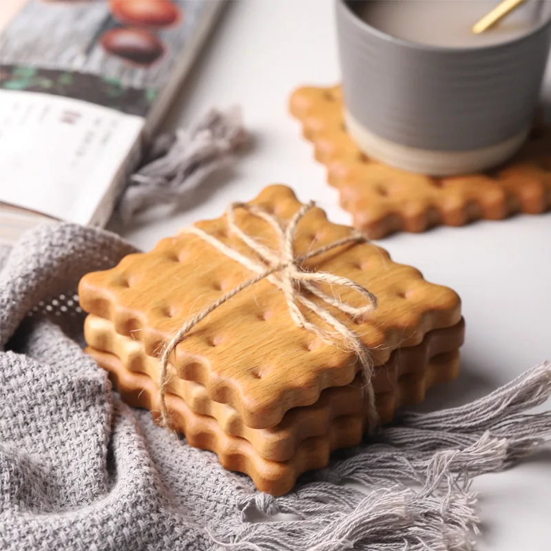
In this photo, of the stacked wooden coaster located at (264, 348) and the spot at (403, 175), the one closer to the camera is the stacked wooden coaster located at (264, 348).
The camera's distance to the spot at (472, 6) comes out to 56.2 cm.
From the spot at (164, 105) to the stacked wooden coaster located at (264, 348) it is 20.9 cm.
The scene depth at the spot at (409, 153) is 55.4 cm.
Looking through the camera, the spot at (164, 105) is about 61.4 cm away.
